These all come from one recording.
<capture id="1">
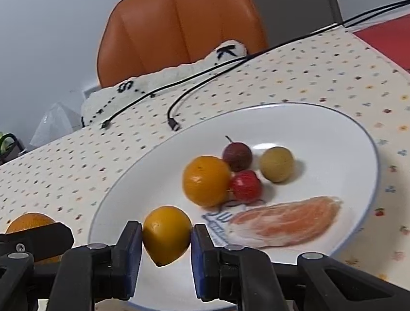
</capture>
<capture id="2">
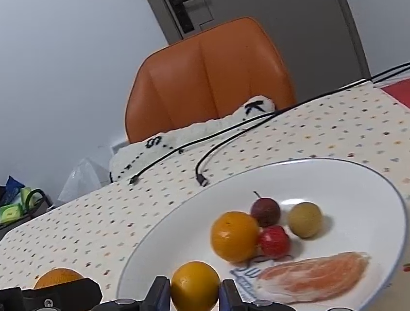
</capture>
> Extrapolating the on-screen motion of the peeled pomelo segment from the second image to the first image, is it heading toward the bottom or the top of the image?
The top.
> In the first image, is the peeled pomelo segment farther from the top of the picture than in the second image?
No.
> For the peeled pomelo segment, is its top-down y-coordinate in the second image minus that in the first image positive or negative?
Positive.
